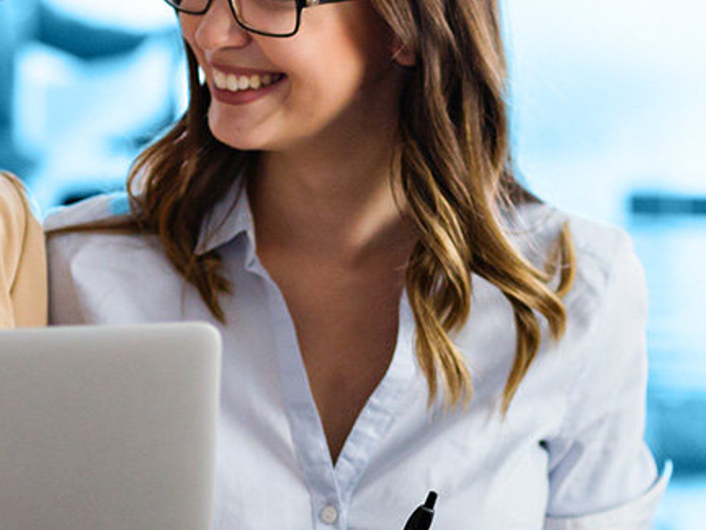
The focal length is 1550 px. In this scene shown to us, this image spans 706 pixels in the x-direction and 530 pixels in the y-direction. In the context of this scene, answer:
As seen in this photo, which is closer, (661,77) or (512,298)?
(512,298)

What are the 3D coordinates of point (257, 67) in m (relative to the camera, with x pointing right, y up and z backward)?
(-0.10, 0.20, -1.54)

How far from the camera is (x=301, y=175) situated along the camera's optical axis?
1.67 metres

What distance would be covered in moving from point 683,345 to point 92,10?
5.36ft

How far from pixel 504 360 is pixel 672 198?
1.98 metres

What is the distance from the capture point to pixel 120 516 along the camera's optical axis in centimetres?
103

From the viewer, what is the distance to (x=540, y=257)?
1.65 metres

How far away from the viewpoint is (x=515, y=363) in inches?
61.1

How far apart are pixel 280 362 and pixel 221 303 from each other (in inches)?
3.6

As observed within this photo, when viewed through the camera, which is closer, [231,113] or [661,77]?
[231,113]

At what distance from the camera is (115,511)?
103 centimetres

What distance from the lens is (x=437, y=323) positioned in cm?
155

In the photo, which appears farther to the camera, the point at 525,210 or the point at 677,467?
the point at 677,467

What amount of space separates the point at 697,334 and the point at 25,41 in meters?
1.77

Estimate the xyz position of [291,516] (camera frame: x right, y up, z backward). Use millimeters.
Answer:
(-59, -240, -1484)

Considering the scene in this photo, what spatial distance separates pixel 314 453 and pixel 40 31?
2608 mm

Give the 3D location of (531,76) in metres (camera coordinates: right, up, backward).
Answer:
(0.37, 0.40, -3.34)

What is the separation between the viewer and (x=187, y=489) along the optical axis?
1.04m

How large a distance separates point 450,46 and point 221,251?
316 mm

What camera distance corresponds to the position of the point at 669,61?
343 centimetres

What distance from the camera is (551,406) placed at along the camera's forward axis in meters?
1.59
